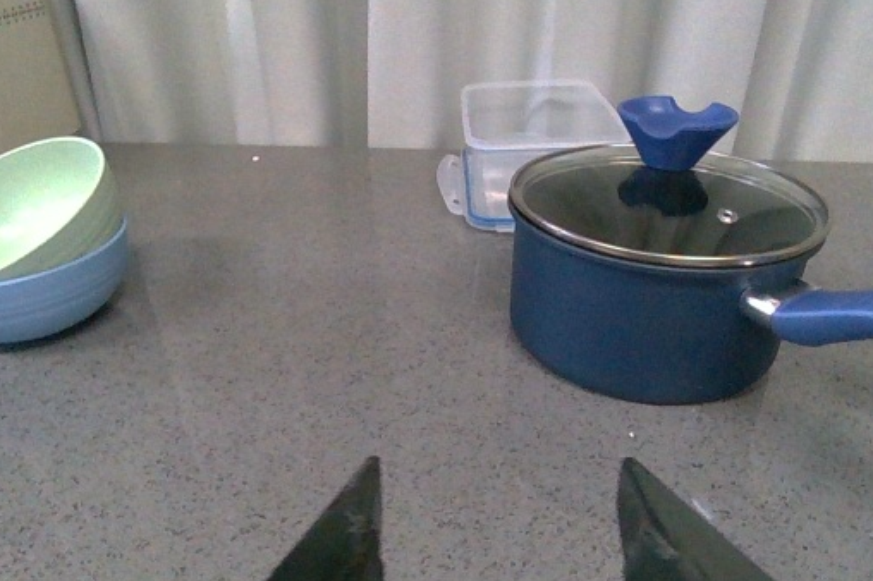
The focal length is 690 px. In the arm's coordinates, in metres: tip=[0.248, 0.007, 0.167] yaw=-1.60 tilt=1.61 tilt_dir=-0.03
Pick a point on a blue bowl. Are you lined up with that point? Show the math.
Blue bowl: at (26, 308)
Spot straight below the gripper: below the image
Gap right in the image ~ -0.231 m
Gap up in the image ~ 0.253 m
Image right, in the arm's axes = (cos(yaw), sin(yaw)) = (cos(-1.60), sin(-1.60)) = (-0.029, -1.000)
Image up, in the arm's axes = (-sin(yaw), cos(yaw)) = (1.000, -0.029)
Move = gap right * image right + gap up * image up = -0.231 * (-0.029, -1.000) + 0.253 * (1.000, -0.029) = (0.260, 0.224) m
New position = tip + move = (0.248, 0.007) + (0.260, 0.224) = (0.508, 0.231) m
Distance to move = sqrt(0.260**2 + 0.224**2) = 0.343 m
Lined up (within 0.02 m)? 0.343 >= 0.02, so no
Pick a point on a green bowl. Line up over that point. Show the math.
Green bowl: at (35, 208)
Spot straight below the gripper: below the image
Gap right in the image ~ -0.270 m
Gap up in the image ~ 0.352 m
Image right, in the arm's axes = (cos(yaw), sin(yaw)) = (cos(-1.60), sin(-1.60)) = (-0.029, -1.000)
Image up, in the arm's axes = (-sin(yaw), cos(yaw)) = (1.000, -0.029)
Move = gap right * image right + gap up * image up = -0.270 * (-0.029, -1.000) + 0.352 * (1.000, -0.029) = (0.360, 0.260) m
New position = tip + move = (0.248, 0.007) + (0.360, 0.260) = (0.608, 0.267) m
Distance to move = sqrt(0.360**2 + 0.260**2) = 0.444 m
Already lined up (within 0.02 m)? 0.444 >= 0.02, so no
